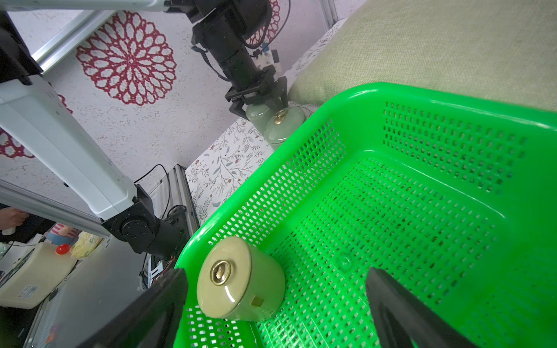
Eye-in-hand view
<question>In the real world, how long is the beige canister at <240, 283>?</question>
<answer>about 109 millimeters</answer>
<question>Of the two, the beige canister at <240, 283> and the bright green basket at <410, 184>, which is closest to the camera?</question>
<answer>the beige canister</answer>
